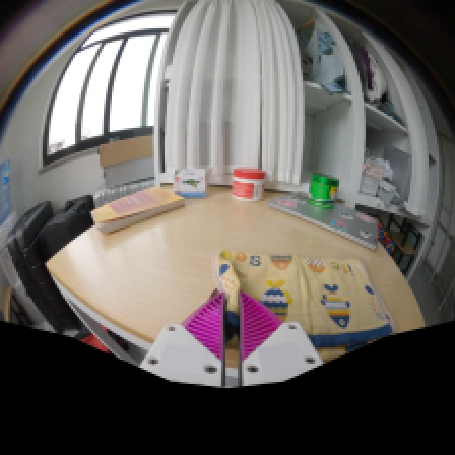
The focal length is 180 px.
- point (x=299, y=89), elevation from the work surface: 387 mm
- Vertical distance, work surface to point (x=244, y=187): 43 mm
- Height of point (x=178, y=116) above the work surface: 267 mm
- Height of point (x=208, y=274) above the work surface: 0 mm
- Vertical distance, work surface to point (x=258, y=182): 60 mm
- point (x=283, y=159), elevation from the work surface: 128 mm
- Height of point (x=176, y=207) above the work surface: 0 mm
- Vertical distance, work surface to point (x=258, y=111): 286 mm
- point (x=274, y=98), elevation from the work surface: 335 mm
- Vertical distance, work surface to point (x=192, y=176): 64 mm
